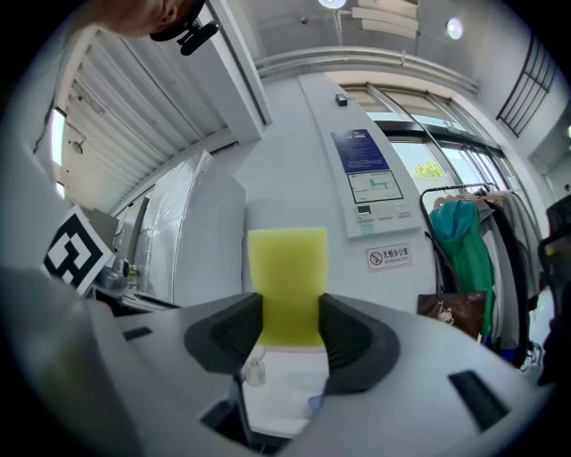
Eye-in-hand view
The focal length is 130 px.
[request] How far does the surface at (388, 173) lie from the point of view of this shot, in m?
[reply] roughly 0.689 metres
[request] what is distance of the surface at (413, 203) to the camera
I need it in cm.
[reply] roughly 59.4 centimetres
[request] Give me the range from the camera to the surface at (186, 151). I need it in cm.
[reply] roughly 128.8 centimetres
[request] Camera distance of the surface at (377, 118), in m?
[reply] roughly 1.207 metres
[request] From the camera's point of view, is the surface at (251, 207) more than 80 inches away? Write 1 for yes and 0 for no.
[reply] 0
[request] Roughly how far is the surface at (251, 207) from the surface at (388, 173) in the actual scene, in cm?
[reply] roughly 91.0 centimetres
